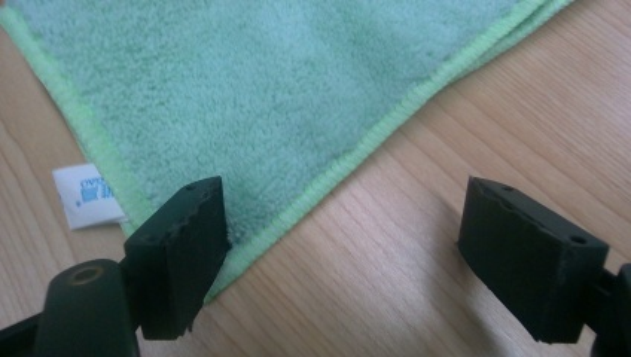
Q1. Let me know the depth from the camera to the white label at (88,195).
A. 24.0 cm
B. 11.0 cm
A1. B.

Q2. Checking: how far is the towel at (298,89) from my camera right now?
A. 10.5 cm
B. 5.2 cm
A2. A.

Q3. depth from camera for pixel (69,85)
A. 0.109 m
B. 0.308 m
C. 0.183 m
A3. A.

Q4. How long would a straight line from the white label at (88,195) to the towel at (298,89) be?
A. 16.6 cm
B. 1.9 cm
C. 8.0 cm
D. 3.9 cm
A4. C.

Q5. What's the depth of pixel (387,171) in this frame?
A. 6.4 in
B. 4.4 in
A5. B.

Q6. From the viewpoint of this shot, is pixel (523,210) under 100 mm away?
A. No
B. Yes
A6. B.

